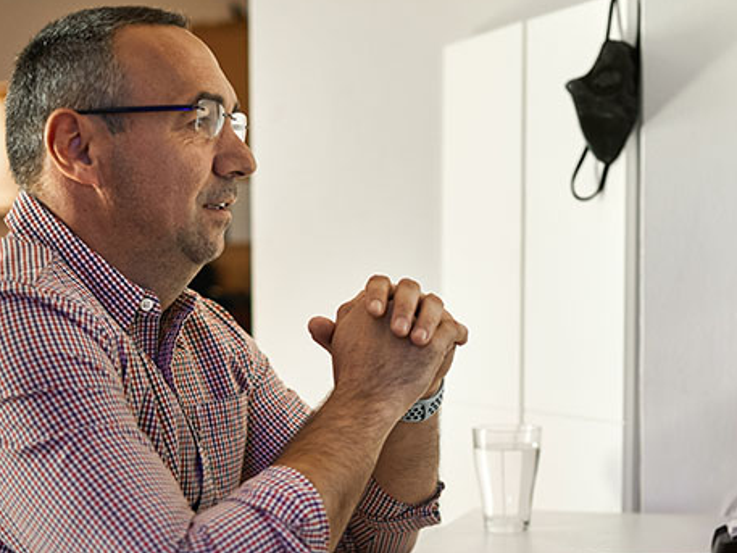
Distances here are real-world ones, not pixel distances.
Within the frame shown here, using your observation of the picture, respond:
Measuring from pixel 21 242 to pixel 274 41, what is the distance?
2008 millimetres

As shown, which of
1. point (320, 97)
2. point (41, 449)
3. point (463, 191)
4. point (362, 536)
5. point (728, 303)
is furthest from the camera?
point (320, 97)

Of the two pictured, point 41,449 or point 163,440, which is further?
point 163,440

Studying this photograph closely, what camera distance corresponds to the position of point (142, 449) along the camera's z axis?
98 cm

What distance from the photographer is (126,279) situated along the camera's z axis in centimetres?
123

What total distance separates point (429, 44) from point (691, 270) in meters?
1.18

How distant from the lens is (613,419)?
6.84 feet

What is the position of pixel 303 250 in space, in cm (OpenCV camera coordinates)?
(-17, -7, 308)

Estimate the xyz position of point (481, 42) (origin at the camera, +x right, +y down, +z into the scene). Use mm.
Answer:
(240, -497, 2490)

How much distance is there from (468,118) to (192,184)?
134 centimetres

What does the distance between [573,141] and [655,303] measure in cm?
45

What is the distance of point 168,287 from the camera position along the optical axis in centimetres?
129

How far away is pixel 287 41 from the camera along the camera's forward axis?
3.06 m

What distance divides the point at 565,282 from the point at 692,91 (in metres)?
0.50

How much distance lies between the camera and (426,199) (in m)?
2.90

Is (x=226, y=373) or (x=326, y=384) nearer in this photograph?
(x=226, y=373)

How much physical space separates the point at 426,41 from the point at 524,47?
1.79ft

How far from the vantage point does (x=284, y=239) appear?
3.11 m

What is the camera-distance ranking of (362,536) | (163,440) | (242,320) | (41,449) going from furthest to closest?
1. (242,320)
2. (362,536)
3. (163,440)
4. (41,449)

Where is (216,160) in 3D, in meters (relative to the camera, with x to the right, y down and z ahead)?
(-0.17, -0.13, 1.29)

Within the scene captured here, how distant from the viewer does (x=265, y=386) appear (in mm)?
1518

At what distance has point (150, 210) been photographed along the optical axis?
4.10 ft

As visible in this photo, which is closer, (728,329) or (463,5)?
(728,329)
